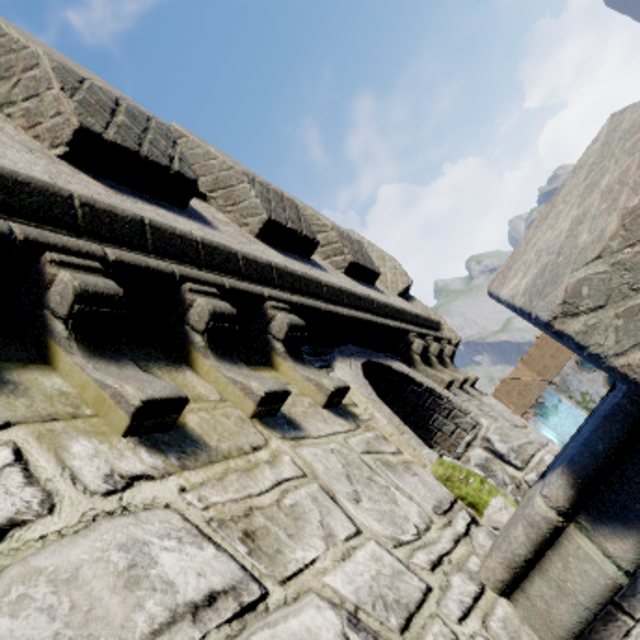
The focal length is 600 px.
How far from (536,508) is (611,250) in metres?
1.40

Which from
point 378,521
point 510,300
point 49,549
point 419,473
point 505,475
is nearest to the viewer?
point 49,549

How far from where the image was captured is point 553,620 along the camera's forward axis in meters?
2.93

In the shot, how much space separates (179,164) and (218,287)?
163 cm

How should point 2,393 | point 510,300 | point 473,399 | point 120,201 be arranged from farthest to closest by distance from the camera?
point 473,399 > point 120,201 > point 510,300 > point 2,393

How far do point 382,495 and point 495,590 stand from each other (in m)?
0.77

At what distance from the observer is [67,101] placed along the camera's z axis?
4.01 m

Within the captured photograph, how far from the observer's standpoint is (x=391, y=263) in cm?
1156

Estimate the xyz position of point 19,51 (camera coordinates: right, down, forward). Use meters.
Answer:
(-2.09, -1.86, 4.20)

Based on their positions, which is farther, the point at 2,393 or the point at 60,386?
the point at 60,386

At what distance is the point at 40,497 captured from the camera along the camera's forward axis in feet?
6.14

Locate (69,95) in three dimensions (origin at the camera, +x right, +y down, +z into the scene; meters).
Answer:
(-1.68, -1.50, 4.05)

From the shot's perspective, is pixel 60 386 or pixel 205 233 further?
pixel 205 233

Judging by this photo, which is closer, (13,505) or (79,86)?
(13,505)

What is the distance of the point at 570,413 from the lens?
155 feet

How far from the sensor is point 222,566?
202 cm

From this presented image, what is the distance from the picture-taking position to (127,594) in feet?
5.65

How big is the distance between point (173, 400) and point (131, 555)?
2.61 feet

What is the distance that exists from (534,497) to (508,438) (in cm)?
392

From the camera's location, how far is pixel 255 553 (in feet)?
7.22

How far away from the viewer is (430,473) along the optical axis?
4329mm

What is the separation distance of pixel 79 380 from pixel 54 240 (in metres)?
0.67

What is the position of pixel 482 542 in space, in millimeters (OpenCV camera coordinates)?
(1025, 1400, 3699)
